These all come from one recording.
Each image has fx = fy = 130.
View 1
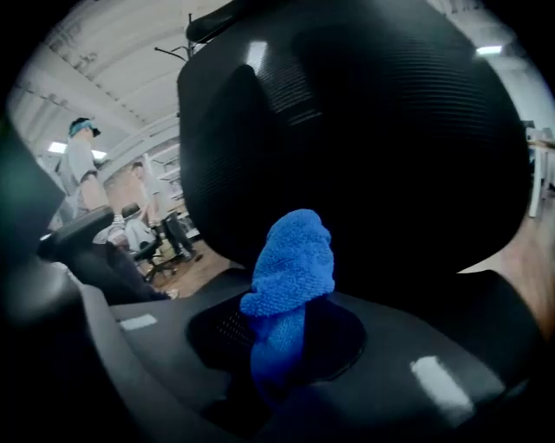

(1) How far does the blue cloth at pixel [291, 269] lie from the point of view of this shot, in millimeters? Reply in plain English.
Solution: The camera is 74 mm from the blue cloth at pixel [291, 269].
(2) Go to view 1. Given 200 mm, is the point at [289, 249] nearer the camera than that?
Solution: yes
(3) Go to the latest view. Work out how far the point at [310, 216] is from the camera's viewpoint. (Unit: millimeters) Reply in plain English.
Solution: Maybe 90 mm.
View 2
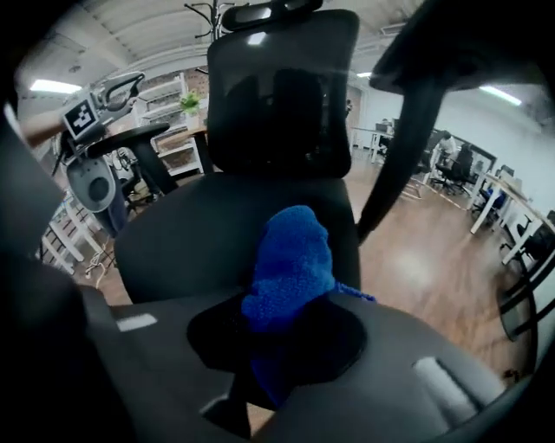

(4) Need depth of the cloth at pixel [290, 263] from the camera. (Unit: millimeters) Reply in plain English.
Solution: Its depth is about 82 mm.
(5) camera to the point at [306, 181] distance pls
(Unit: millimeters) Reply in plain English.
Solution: Approximately 345 mm.
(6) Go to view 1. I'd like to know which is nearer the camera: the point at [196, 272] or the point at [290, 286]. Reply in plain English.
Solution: That would be the point at [290, 286].
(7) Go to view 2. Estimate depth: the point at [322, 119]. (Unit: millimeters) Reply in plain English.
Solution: Close to 285 mm.
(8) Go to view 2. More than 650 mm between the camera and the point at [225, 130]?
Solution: no
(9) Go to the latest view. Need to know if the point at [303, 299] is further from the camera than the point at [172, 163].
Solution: no
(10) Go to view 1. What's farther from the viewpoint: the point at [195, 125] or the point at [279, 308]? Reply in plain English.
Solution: That would be the point at [195, 125].
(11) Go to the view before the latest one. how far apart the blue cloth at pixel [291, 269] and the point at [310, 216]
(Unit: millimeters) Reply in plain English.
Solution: My estimate is 38 mm.
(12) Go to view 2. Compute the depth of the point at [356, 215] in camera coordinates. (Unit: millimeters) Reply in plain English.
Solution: The point at [356, 215] sits about 1159 mm away.
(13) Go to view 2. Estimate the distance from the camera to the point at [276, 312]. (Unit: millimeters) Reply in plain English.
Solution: Its depth is about 67 mm.
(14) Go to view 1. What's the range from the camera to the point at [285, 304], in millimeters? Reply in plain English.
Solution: Around 65 mm.
